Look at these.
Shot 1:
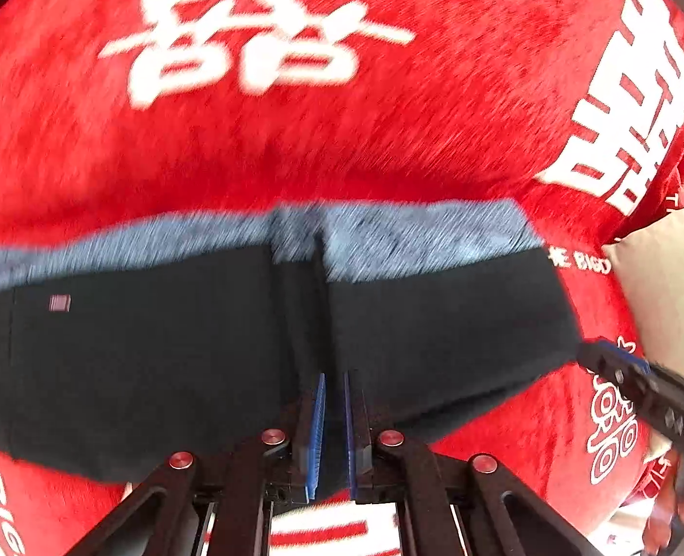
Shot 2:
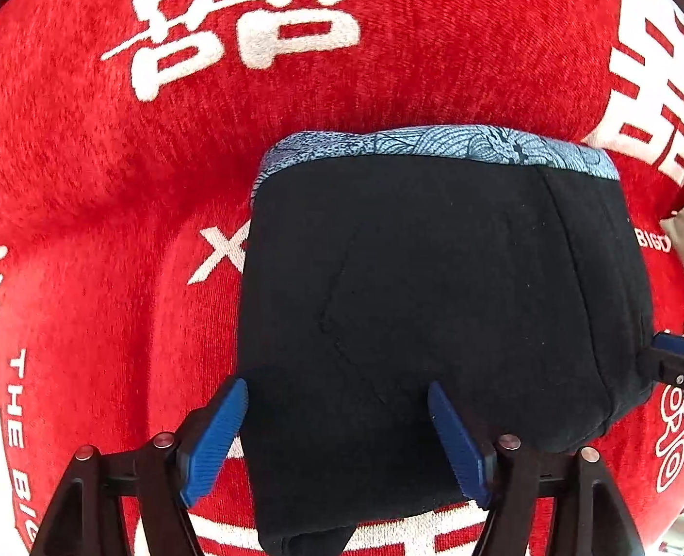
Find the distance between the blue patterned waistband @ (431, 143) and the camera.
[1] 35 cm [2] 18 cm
[2]

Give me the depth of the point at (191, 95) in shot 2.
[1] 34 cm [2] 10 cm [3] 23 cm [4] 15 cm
[4]

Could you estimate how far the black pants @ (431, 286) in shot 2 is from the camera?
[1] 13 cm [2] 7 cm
[1]

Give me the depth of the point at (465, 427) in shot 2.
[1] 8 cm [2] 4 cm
[1]

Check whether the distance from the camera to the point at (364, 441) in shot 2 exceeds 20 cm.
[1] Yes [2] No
[2]

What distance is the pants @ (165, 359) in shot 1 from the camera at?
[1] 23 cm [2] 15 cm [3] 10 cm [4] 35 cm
[2]

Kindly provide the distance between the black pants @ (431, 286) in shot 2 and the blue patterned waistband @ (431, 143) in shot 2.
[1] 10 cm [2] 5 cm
[1]

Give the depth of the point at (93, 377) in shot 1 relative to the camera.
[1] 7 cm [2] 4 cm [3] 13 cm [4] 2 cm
[3]

